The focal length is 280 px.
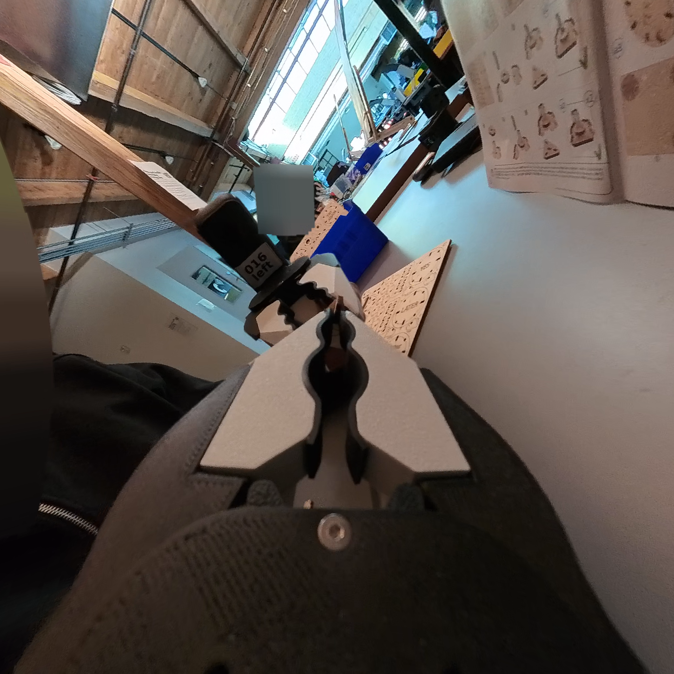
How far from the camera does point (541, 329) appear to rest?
0.165m

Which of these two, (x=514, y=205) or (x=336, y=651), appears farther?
(x=514, y=205)

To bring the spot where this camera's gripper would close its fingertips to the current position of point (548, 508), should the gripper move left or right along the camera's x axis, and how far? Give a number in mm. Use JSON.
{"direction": "right", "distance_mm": 43}

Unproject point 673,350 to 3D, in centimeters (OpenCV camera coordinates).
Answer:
(13.2, 0.5, 11.1)

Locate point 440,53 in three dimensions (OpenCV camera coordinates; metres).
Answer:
(1.217, -3.337, 3.328)

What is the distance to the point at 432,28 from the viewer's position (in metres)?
3.755

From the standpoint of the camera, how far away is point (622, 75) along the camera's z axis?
13.6 cm

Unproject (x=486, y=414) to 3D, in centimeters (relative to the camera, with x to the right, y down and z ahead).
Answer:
(8.6, 4.4, 16.2)

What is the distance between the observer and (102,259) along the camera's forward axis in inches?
153.72

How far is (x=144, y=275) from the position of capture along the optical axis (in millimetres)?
4194

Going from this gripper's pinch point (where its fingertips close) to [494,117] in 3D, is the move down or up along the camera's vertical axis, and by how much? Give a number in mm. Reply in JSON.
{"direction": "up", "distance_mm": 187}

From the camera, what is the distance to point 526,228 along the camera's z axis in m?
0.227

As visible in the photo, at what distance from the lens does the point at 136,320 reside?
4136mm

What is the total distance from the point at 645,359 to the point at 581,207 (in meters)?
0.128

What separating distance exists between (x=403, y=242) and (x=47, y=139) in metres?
4.337

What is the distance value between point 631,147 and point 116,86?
459.0 centimetres

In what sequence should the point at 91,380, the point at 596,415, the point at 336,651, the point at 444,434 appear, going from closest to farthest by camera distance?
the point at 336,651 < the point at 444,434 < the point at 596,415 < the point at 91,380

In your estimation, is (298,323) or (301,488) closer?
(298,323)

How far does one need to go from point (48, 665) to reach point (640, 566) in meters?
0.146

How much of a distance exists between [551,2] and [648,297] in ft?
0.535

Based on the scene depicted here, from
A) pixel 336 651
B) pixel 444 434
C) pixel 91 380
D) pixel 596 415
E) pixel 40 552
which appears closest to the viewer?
pixel 336 651

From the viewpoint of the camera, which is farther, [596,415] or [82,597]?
[596,415]

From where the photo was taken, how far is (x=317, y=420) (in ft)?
0.248

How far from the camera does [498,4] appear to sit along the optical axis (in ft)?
0.610

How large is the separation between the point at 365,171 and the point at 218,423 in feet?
7.282

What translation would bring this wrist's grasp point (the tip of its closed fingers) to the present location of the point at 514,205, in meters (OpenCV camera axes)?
(0.163, -0.107, 0.108)

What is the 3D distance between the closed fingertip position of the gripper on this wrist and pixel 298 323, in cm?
10.3
